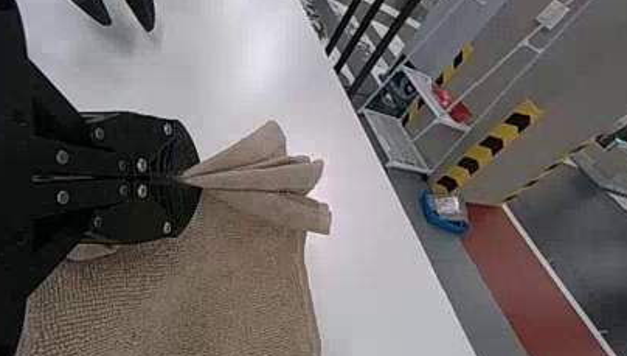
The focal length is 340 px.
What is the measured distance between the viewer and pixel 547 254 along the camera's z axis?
265.2 centimetres

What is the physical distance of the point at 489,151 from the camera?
82.03 inches

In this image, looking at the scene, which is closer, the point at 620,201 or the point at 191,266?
the point at 191,266

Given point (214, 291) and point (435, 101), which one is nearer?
point (214, 291)

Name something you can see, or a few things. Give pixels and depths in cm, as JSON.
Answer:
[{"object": "towel", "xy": [213, 294], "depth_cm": 27.2}]

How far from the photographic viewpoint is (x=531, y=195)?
3.37 meters

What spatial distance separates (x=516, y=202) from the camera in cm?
303.3

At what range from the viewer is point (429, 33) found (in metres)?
2.49

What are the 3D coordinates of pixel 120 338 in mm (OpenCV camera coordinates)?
(-128, 106, 222)

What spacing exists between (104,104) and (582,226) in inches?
174.08

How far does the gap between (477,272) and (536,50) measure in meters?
1.27

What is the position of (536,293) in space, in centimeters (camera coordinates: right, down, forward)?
(145.2, 75.0, 218.3)

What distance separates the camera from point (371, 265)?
40.1 cm

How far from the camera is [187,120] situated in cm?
40.7

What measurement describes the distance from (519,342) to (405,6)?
81.75 inches

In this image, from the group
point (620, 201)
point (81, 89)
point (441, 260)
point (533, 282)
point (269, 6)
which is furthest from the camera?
point (620, 201)

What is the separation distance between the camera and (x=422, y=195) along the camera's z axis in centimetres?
218.1

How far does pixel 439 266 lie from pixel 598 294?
1741 mm
